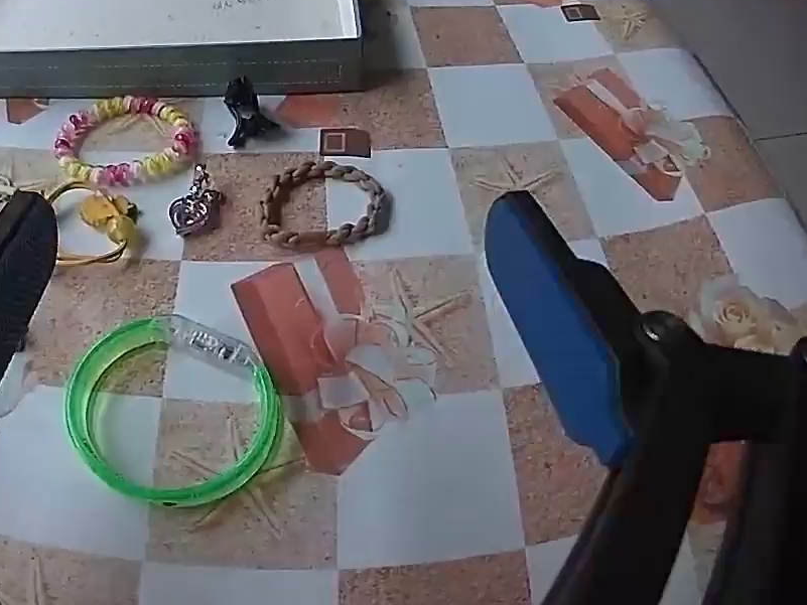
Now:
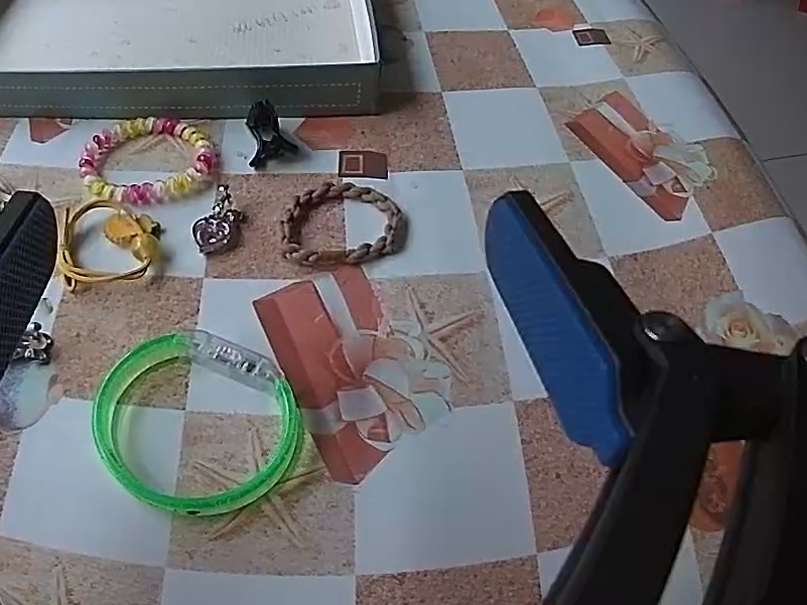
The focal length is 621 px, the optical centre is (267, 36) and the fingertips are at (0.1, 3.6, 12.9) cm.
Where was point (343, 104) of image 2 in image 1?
[324, 81]
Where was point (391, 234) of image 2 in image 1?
[374, 214]
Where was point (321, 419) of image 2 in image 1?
[302, 406]
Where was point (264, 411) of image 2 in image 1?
[243, 398]
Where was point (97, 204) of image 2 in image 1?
[73, 186]
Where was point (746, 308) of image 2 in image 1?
[741, 292]
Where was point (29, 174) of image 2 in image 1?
[5, 156]
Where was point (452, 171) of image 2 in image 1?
[438, 149]
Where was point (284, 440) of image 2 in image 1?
[263, 428]
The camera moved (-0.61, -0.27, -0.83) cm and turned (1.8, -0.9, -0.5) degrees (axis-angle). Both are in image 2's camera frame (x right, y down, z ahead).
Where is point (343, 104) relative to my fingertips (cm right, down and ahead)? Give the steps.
In image 1: (324, 81)
Lens distortion: small
Corrected for the turn = (324, 81) rotated by (-1.8, 0.9, 0.5) degrees = (334, 101)
Disparity in x = 334 − 343 = -9 px, too small to triangulate
Estimated depth ≈ 34.5 cm
Right of the camera = (x − centre x) × depth ÷ focal length = (343 − 267) × 34.5 ÷ 621 = 4.2 cm
Down from the camera = (y − centre y) × depth ÷ focal length = (104 − 36) × 34.5 ÷ 621 = 3.8 cm
Offset = (right, down, depth) − fingertips = (4.2, 3.8, 34.5) − (0.1, 3.6, 12.9) = (4.1, 0.2, 21.6) cm
Between the fingers? no
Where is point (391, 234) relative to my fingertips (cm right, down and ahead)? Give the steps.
In image 1: (374, 214)
Lens distortion: small
Corrected for the turn = (374, 214) rotated by (-1.8, 0.9, 0.5) degrees = (383, 237)
Disparity in x = 383 − 391 = -8 px, too small to triangulate
Estimated depth ≈ 26.9 cm
Right of the camera ≈ 5.6 cm
Down from the camera ≈ 9.0 cm
Offset = (right, down, depth) − fingertips = (5.6, 9.0, 26.9) − (0.1, 3.6, 12.9) = (5.5, 5.4, 14.0) cm
Between the fingers? no
